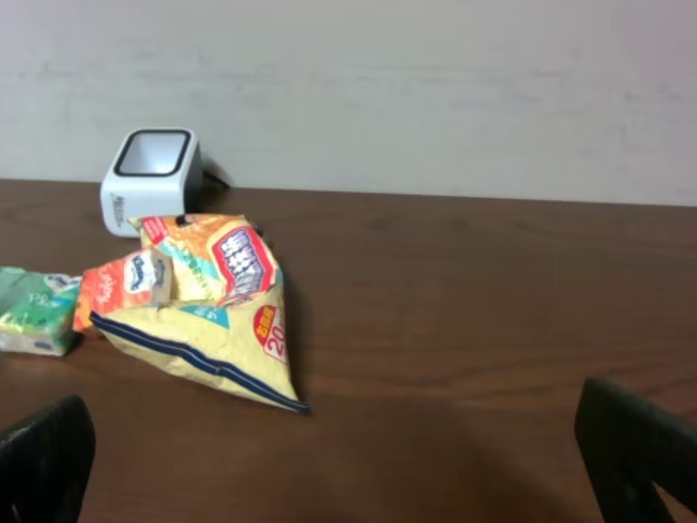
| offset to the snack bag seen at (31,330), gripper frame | 211 millimeters left, 116 millimeters down, 211 millimeters forward |
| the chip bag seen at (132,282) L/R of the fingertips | left |
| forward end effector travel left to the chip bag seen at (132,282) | 236 millimeters |
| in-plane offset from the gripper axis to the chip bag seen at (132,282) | 143 millimeters left, 90 millimeters down |
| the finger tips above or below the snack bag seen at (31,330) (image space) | below |
